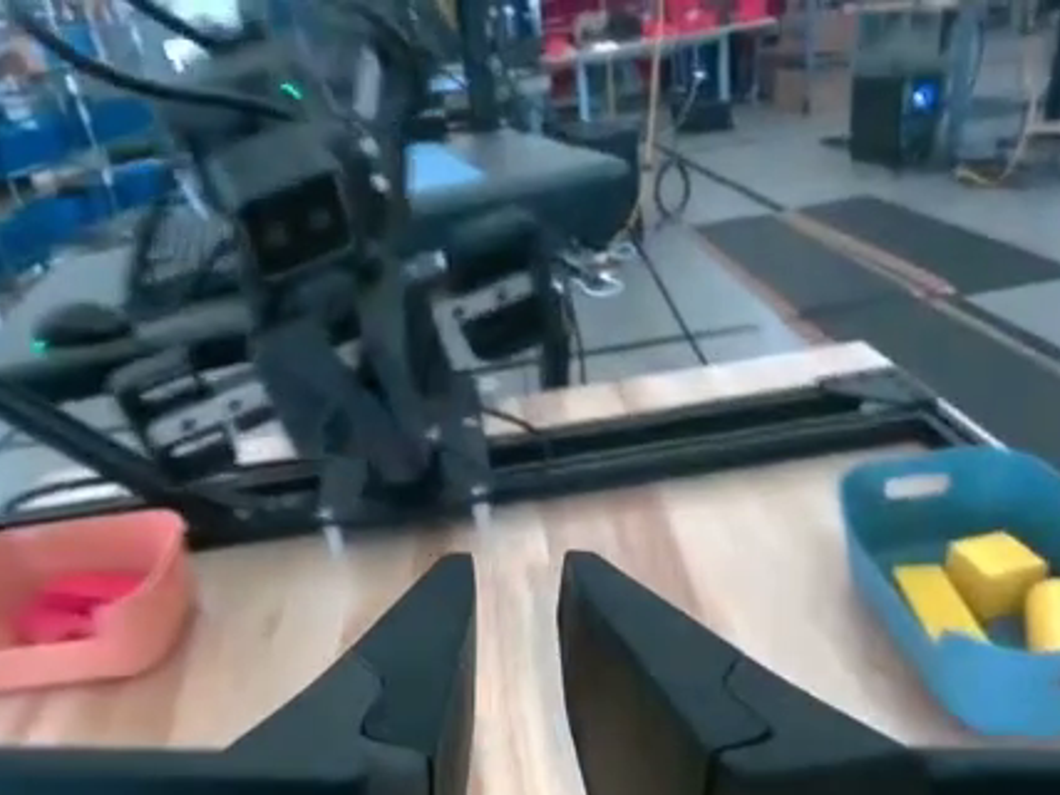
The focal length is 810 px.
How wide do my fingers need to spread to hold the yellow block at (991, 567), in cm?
3.7 centimeters
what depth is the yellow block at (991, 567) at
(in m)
0.392 meters
